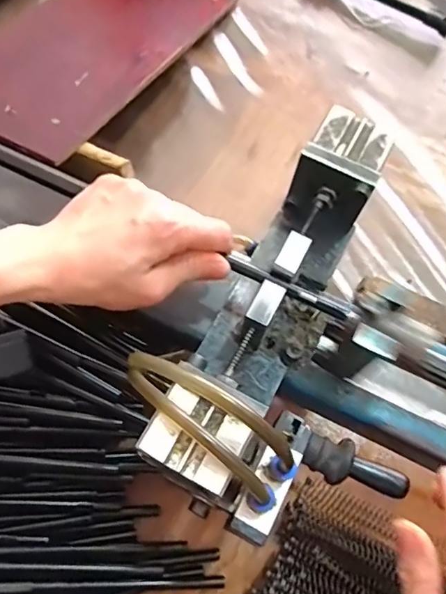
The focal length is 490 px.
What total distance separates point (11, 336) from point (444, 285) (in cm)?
39.7

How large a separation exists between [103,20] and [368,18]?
0.324m

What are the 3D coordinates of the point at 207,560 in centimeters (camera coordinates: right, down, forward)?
(-1.2, 20.2, 36.4)

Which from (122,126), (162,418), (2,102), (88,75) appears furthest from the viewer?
(122,126)

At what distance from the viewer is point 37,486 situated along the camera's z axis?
0.363 meters

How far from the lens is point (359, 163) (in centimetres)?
33.9

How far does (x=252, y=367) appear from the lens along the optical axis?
1.103 ft

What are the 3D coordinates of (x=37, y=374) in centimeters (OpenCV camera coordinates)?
(-13.6, 5.7, 35.2)

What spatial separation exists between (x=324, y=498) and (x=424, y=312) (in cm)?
19.2

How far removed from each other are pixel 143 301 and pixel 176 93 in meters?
0.353

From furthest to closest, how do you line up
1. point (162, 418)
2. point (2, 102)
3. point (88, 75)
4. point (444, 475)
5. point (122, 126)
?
point (122, 126) > point (88, 75) > point (2, 102) > point (444, 475) > point (162, 418)

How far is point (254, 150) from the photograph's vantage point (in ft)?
1.786

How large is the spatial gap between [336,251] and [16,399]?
0.261 metres

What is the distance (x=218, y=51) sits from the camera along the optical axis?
0.592 meters

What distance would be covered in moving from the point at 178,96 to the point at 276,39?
0.145 metres

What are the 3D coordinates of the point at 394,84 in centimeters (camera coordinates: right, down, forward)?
(19.8, -24.6, 59.2)

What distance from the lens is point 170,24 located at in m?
0.562

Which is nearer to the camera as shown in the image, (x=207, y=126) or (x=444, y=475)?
(x=444, y=475)

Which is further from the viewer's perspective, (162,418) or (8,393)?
(8,393)

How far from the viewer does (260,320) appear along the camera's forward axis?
11.96 inches

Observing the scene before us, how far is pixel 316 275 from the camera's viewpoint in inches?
14.61

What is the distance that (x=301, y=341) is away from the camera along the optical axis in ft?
1.182
